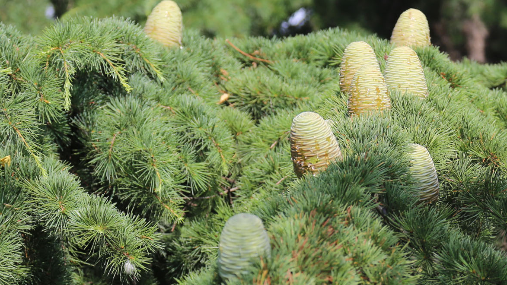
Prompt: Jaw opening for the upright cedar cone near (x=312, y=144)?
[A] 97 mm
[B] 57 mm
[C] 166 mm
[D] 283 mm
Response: [B] 57 mm

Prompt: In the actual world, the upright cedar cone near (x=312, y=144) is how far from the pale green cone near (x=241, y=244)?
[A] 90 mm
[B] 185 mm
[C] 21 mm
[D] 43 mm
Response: [B] 185 mm

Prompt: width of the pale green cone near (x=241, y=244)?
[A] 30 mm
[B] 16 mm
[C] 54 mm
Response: [C] 54 mm

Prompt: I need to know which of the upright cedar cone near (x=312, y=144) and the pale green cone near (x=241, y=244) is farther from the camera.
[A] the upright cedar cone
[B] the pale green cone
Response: [A] the upright cedar cone

